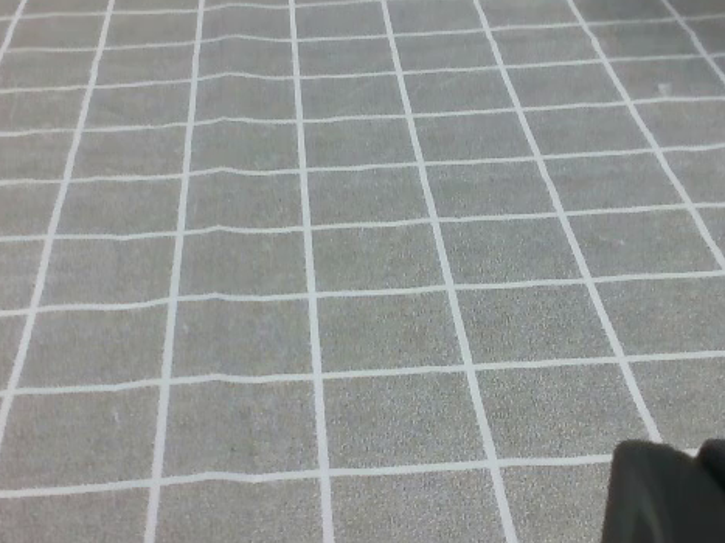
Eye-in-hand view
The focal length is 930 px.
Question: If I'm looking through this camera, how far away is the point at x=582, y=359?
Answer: I'd estimate 26.5 centimetres.

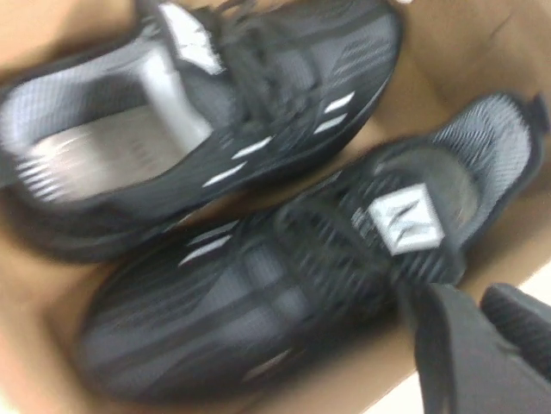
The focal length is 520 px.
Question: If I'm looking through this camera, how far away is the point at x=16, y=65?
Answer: I'd estimate 23.4 centimetres.

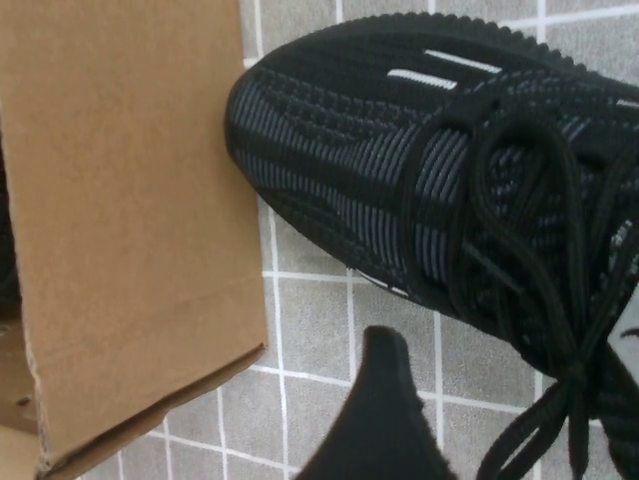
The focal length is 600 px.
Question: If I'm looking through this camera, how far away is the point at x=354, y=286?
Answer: I'd estimate 24.4 centimetres.

